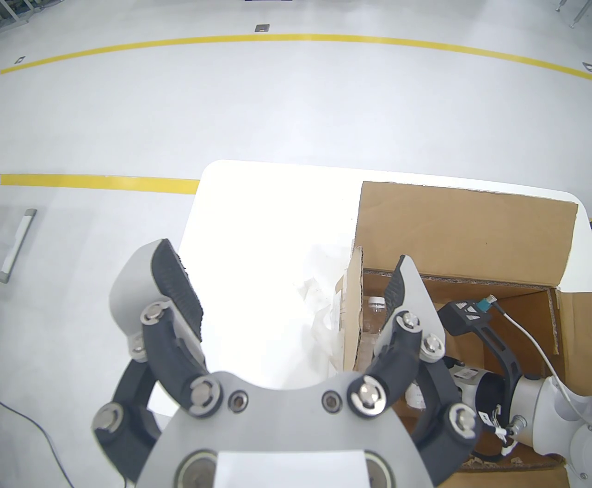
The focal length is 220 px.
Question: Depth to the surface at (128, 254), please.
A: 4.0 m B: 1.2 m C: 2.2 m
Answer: B

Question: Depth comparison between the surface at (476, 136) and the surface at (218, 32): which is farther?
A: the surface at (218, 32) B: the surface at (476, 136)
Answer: A

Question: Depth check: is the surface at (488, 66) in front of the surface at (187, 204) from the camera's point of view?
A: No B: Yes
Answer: A

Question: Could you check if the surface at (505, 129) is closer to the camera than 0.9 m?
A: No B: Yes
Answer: A

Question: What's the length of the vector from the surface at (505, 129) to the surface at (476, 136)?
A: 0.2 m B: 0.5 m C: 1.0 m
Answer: A

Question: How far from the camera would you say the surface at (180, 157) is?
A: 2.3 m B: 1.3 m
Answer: B

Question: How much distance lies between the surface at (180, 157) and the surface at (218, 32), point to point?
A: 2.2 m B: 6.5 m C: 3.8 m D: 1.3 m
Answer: D

